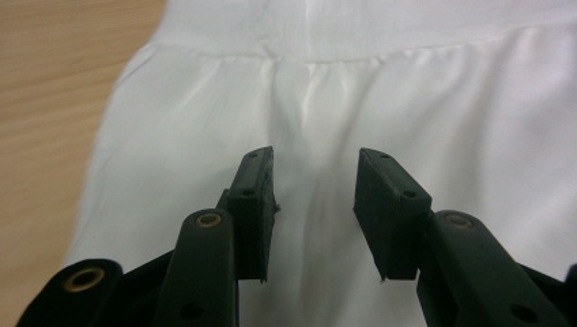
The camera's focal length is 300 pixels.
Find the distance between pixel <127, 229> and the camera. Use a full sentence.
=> The range from the camera to pixel <127, 229> is 5.1 inches.
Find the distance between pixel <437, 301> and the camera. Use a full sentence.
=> The range from the camera to pixel <437, 301> is 2.5 inches.
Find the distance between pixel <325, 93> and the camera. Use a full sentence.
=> The range from the camera to pixel <325, 93> is 6.2 inches.
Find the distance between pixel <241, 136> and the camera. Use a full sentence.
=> The range from the camera to pixel <241, 136> is 5.6 inches.
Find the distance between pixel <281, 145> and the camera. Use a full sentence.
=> The range from the camera to pixel <281, 145> is 5.4 inches.
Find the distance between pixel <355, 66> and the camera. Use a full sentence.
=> The range from the camera to pixel <355, 66> is 6.7 inches.
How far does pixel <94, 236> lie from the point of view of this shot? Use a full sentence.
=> In this image, the depth of pixel <94, 236> is roughly 5.0 inches.
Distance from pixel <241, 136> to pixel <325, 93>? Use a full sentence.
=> distance from pixel <325, 93> to pixel <241, 136> is roughly 2.0 inches
